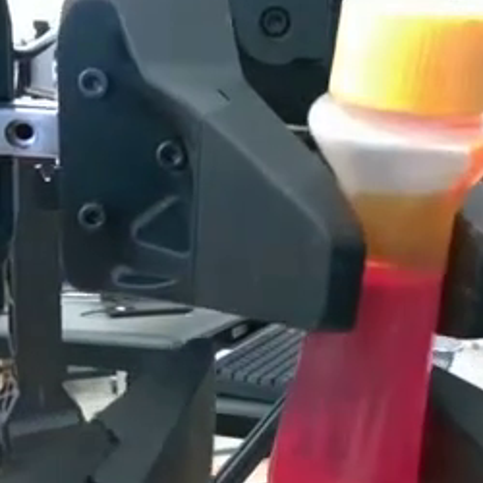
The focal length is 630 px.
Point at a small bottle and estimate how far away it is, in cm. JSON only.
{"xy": [406, 126], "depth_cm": 6.1}
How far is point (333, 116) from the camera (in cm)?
6.4
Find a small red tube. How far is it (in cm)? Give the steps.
Position in the image: (344, 456)
Edge pixels: (288, 397), (424, 413)
Size in the image = √((424 - 288)² + (413 - 397)²) = 137 px
Actual size ≈ 1.6 cm
Depth = focal length · actual size / size in the image = 630 · 1.6 / 137 = 7.4 cm
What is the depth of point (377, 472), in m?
0.07
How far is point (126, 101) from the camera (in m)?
0.11
